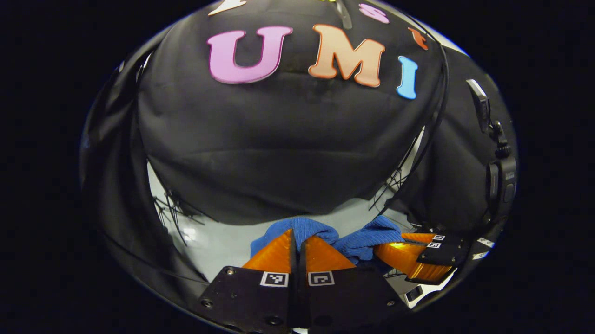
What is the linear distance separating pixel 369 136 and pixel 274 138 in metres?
0.42

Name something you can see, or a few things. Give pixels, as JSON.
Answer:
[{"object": "blue garment", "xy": [326, 237]}]

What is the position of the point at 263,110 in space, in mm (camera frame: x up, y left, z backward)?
(239, 117, -469)

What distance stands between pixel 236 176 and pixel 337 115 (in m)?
0.52

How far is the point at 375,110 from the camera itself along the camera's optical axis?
52.3 centimetres

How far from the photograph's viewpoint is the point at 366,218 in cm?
94.8

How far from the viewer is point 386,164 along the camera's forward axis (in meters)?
0.72

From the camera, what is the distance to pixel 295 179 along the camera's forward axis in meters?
0.72

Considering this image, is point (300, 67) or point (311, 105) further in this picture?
point (311, 105)

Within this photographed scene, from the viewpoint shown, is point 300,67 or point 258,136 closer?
point 300,67

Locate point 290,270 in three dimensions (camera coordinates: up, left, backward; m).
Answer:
(-0.072, 0.004, -0.074)

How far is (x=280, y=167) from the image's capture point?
0.66 meters

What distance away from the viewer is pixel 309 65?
14.91 inches

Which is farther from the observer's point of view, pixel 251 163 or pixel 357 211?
pixel 357 211

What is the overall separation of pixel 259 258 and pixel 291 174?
611mm

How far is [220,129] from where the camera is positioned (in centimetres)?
47.5

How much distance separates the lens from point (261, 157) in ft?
1.97

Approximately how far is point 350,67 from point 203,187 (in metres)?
0.89
